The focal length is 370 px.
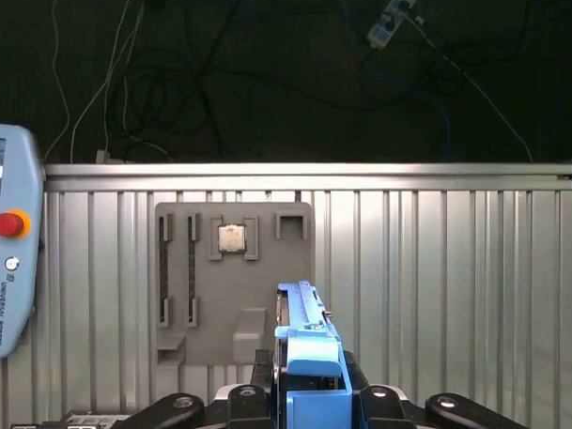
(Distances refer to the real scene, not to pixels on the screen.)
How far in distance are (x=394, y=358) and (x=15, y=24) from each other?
1.668m

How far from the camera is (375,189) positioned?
0.507m

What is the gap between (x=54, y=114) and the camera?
1.341 meters

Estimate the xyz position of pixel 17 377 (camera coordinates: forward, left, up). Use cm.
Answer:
(49.4, 36.5, -22.2)

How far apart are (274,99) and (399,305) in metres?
1.015

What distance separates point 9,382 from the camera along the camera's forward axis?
49.3cm

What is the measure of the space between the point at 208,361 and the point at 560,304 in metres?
0.492

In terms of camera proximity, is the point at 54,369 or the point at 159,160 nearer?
the point at 54,369

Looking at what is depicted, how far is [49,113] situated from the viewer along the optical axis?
134.1 cm

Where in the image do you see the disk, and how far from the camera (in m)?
[304, 317], 0.168 m

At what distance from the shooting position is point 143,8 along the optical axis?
1.348 meters

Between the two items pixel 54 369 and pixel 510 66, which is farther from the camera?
pixel 510 66

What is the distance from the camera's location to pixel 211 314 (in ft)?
1.613

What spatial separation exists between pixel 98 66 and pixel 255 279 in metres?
1.237

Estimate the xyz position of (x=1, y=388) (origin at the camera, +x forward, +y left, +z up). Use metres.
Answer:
(0.492, 0.386, -0.235)

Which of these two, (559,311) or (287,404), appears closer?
(287,404)

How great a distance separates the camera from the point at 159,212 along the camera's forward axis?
48.1 cm

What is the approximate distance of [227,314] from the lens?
492 mm
